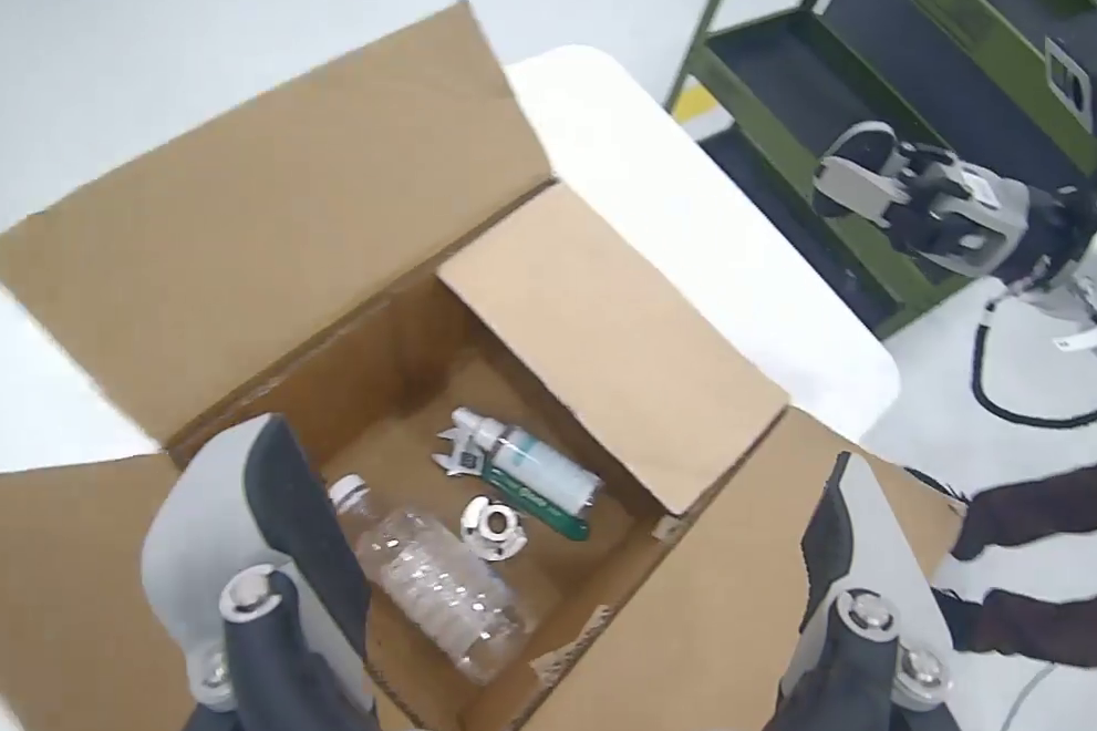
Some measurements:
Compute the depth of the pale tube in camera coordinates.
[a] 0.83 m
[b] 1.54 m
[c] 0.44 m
c

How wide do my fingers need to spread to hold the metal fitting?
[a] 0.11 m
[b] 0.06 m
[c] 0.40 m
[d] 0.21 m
b

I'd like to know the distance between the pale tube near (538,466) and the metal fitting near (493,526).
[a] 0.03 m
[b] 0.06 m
b

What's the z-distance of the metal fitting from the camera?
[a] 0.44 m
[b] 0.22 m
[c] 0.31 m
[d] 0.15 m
a

